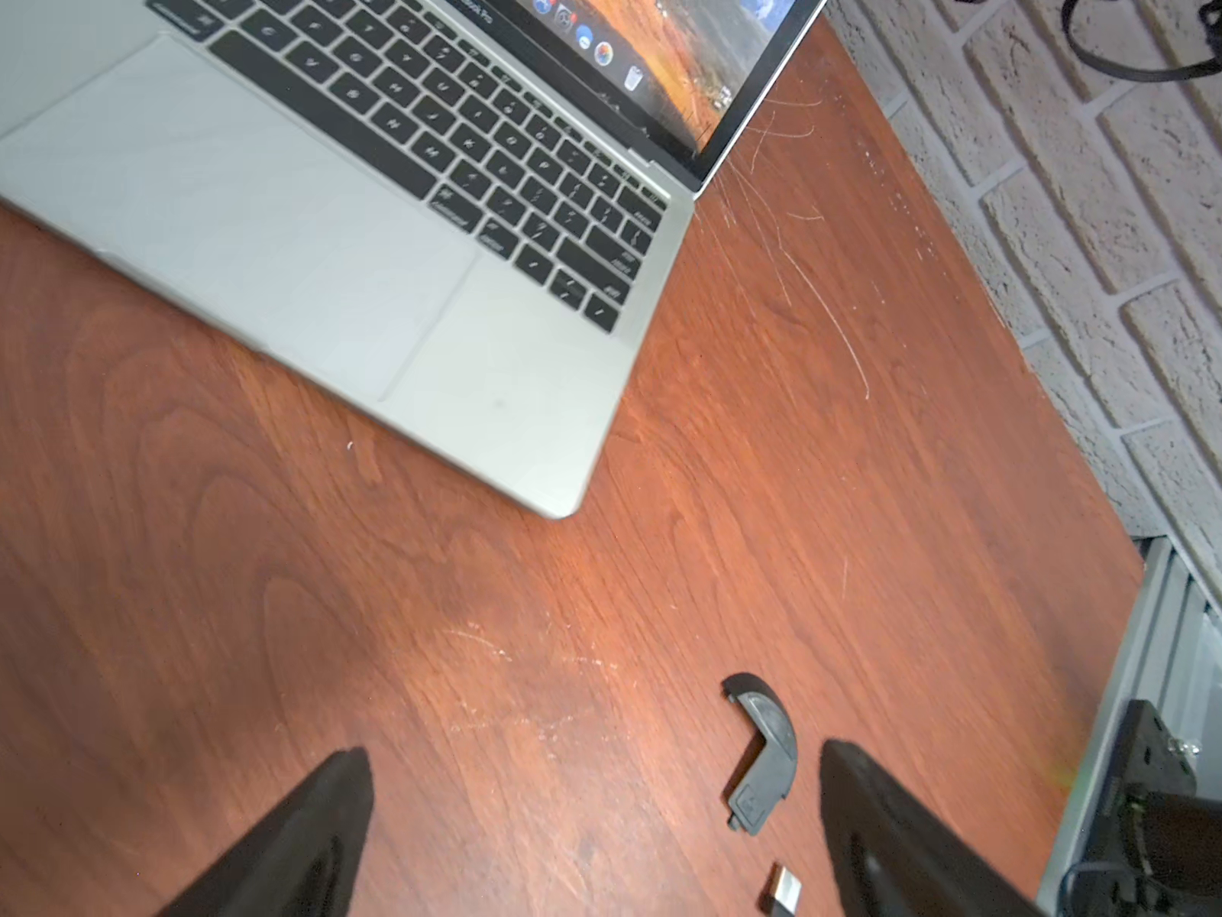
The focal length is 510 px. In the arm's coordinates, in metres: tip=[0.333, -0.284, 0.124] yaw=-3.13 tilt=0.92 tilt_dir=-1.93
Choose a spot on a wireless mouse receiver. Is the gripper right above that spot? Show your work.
Wireless mouse receiver: pixel (787, 888)
Spot straight below the gripper: (473, 721)
Gap right in the picture ≈ 0.141 m
Gap up in the picture ≈ -0.067 m
Picture right, in the arm's axes = (cos(yaw), sin(yaw)) = (cos(-3.13), sin(-3.13)) = (-1.000, -0.012)
Picture up, in the arm's axes = (-sin(yaw), cos(yaw)) = (0.012, -1.000)
Move = gap right × picture right + gap up × picture up = 0.141 × (-1.000, -0.012) + (-0.067) × (0.012, -1.000) = (-0.142, 0.065) m
New position = tip + move = (0.333, -0.284) + (-0.142, 0.065) = (0.191, -0.219) m
Length of the move = √((-0.142)² + 0.065²) = 0.156 m
Lined up (within 0.02 m)? 0.156 ≥ 0.02, so no
